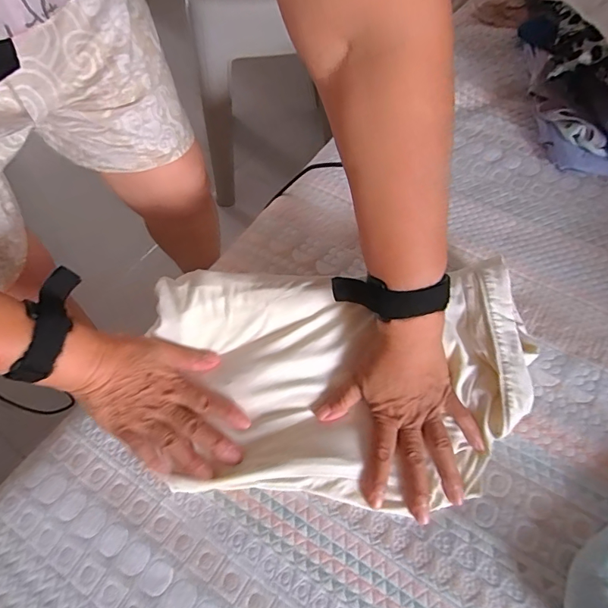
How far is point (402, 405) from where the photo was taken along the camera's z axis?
37.0 cm

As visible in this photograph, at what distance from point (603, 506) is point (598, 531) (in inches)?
0.94

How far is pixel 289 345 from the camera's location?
15.70 inches

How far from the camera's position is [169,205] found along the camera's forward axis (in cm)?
54.3

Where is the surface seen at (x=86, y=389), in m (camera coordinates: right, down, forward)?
(-0.185, 0.072, 0.365)

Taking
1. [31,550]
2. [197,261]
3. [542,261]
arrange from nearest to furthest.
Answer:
[31,550]
[542,261]
[197,261]

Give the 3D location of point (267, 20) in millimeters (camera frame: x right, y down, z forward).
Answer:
(-62, -479, 729)

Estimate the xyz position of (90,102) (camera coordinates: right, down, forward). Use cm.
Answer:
(-20.9, -19.7, 42.2)

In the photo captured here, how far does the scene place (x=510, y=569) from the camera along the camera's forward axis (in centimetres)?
33.4

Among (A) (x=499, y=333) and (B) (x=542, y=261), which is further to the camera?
(B) (x=542, y=261)

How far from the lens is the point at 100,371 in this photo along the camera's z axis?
0.367 meters

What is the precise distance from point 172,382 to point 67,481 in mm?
121

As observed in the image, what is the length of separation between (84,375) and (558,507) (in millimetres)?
406

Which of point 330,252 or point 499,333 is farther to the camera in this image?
point 330,252

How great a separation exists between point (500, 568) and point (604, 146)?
1.489 ft

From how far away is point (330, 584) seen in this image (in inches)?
13.10

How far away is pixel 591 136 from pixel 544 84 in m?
0.102

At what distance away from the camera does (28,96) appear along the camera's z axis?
38.7cm

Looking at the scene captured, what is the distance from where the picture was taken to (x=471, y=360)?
384 mm

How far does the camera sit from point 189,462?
14.45 inches

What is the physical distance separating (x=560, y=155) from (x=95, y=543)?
0.626 meters

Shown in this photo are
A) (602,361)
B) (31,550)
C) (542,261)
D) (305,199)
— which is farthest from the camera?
(305,199)

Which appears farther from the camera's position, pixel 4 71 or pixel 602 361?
pixel 602 361
